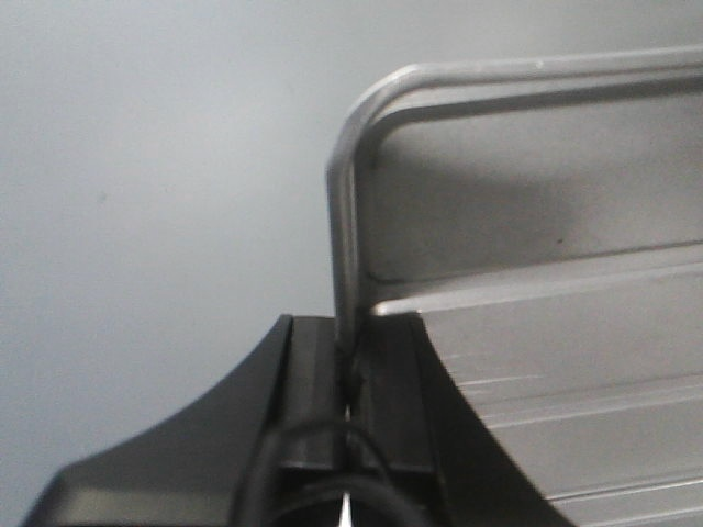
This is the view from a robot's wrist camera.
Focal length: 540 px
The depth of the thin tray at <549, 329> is 6.7 inches.
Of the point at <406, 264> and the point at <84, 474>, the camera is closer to the point at <84, 474>.
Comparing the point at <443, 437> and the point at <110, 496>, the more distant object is the point at <443, 437>.
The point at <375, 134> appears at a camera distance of 5.2 inches.
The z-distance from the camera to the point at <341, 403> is 3.9 inches.
